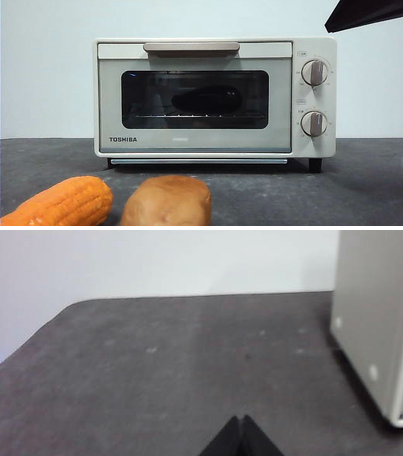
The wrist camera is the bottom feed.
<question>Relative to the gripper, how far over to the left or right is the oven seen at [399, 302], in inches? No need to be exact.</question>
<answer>right 5 in</answer>
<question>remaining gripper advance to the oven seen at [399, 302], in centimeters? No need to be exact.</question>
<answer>~18 cm</answer>
